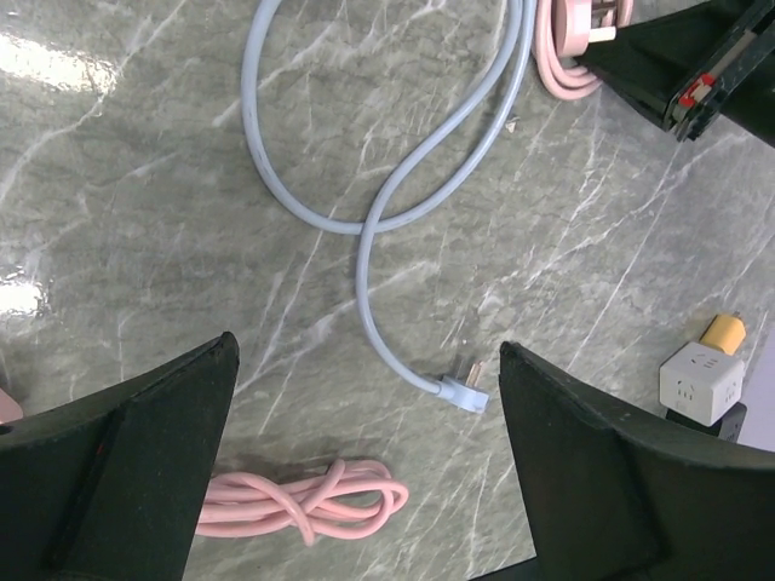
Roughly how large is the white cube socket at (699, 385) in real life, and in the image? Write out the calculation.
Physical size ≈ 8.2 cm
Edge pixels: (687, 417), (713, 349)
Size in pixels = √((713 − 687)² + (417 − 349)²) = 73 px
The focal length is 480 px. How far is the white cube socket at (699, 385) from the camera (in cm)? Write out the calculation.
Depth = focal length × physical size ÷ size in pixels = 480 × 8.2 ÷ 73 = 53.9 cm
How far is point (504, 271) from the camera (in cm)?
36.4
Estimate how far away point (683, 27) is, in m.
0.29
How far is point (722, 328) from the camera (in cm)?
55.9
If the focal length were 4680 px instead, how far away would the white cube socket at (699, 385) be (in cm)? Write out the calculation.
Depth = focal length × physical size ÷ size in pixels = 4680 × 8.2 ÷ 73 = 525.7 cm
